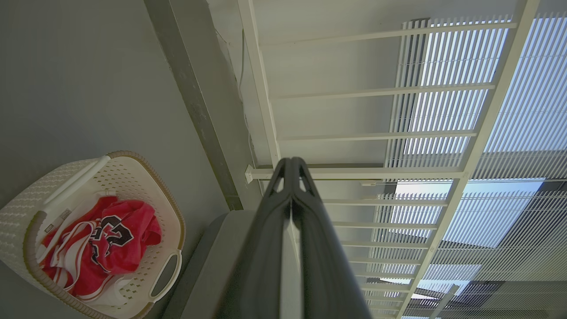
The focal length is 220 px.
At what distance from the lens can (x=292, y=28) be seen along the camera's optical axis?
0.869 metres

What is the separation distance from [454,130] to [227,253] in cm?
97.7

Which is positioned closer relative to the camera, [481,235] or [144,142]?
[144,142]

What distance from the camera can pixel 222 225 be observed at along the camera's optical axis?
2.475 ft

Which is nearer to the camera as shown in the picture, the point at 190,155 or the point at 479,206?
the point at 190,155

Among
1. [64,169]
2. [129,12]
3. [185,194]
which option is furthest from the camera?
[185,194]

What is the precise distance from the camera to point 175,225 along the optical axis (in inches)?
19.74

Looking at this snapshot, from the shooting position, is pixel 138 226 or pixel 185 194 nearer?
pixel 138 226

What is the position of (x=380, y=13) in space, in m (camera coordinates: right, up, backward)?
(0.372, 0.524, -0.797)

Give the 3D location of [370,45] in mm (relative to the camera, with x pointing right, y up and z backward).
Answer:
(365, 441, -881)

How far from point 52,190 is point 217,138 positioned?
1.851 feet

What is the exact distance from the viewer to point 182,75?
67.9cm

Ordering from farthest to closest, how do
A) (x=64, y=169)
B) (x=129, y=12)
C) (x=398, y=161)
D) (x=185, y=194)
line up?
1. (x=398, y=161)
2. (x=185, y=194)
3. (x=129, y=12)
4. (x=64, y=169)

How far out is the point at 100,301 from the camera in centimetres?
36.2

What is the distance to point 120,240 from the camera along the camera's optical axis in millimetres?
395

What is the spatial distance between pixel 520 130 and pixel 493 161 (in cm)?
18.5

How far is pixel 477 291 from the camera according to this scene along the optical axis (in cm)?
156.5

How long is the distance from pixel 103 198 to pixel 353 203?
3.354 ft

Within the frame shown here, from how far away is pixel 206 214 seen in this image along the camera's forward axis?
83.9 cm

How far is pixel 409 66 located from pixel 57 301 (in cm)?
115.7

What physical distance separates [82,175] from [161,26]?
1.662ft

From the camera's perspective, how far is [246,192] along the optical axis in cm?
106.6

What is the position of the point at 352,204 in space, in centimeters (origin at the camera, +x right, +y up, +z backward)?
(36.4, -27.6, -111.6)
